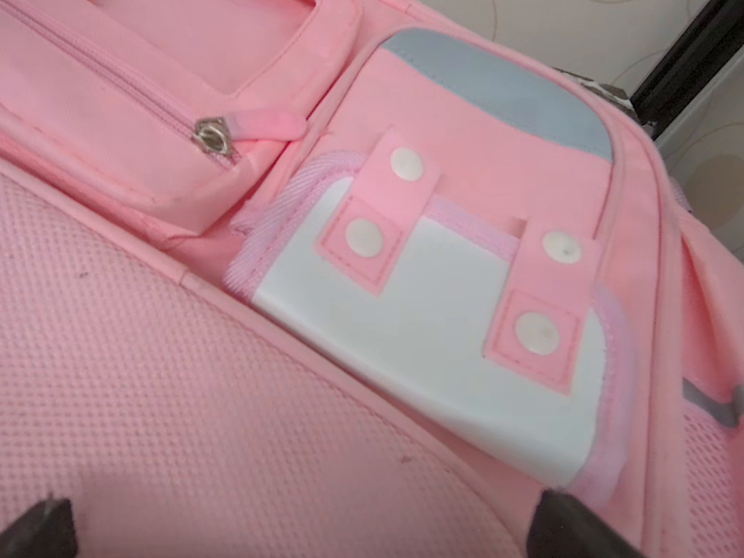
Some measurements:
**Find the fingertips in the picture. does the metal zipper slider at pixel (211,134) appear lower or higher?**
higher

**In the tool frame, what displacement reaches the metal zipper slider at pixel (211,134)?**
left by 0.031 metres, up by 0.049 metres, forward by 0.093 metres

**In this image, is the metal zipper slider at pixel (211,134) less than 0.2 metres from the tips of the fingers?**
yes

